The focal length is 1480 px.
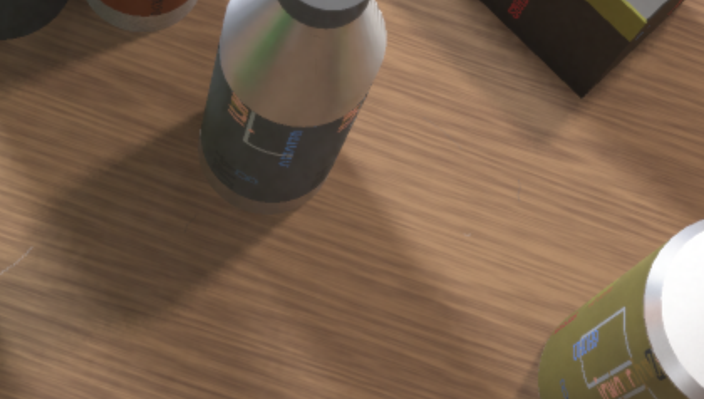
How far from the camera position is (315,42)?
1.454 feet

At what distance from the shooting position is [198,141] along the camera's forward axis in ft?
1.879

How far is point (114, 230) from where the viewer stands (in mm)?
558

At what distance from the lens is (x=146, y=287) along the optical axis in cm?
55.3

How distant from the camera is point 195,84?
0.581 m

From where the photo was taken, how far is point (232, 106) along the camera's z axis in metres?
0.489

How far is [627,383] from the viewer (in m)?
0.480

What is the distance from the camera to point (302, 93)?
0.459 metres

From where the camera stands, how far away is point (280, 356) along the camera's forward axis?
0.554 meters
